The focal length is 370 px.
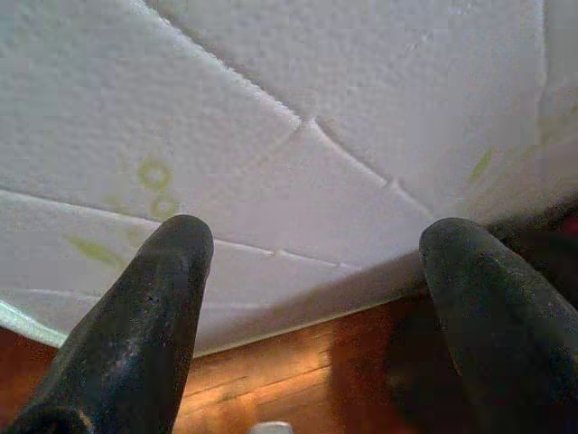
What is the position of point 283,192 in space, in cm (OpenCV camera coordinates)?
(-0.4, -1.5, 21.2)

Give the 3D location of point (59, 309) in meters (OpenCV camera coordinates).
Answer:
(-0.176, 0.070, 0.279)

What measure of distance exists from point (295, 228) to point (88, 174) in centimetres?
13.8

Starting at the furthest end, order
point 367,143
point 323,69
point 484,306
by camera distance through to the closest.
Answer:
point 367,143 → point 323,69 → point 484,306

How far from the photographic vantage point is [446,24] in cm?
13.9

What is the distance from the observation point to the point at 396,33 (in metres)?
0.135

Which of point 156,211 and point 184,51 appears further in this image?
point 156,211

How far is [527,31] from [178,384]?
7.59 inches

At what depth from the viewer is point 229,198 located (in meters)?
0.203

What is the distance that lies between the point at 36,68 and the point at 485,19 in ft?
0.536

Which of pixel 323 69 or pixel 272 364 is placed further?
pixel 272 364

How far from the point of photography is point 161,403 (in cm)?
6.4

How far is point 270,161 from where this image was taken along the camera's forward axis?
0.601 feet

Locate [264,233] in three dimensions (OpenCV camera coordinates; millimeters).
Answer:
(-18, 11, 252)

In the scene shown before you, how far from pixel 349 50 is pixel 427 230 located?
3.03 inches

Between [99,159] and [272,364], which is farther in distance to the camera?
[272,364]

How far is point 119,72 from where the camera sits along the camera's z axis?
0.121m

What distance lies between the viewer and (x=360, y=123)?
6.92 inches

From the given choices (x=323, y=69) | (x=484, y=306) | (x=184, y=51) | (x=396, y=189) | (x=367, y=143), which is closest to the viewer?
(x=484, y=306)

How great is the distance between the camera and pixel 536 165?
0.946 feet

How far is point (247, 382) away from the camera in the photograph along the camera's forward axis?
579mm

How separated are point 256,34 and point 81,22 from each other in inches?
2.03

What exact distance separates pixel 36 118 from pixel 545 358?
0.159 m
